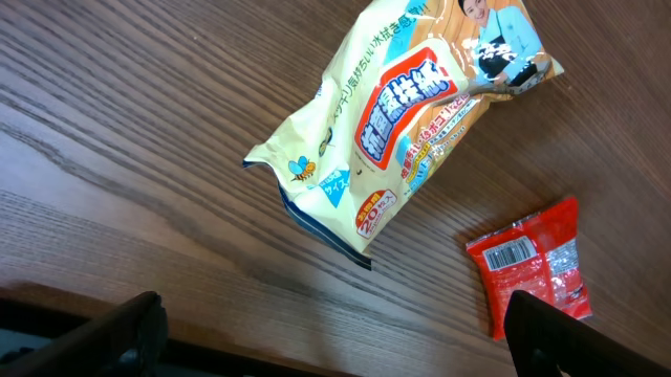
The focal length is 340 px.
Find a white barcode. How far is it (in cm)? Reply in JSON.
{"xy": [514, 251], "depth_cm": 32.1}
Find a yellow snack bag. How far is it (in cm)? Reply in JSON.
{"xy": [436, 57], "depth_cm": 20.7}
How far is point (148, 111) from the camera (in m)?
0.21
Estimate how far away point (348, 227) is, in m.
0.24
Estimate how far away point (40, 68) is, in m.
0.19
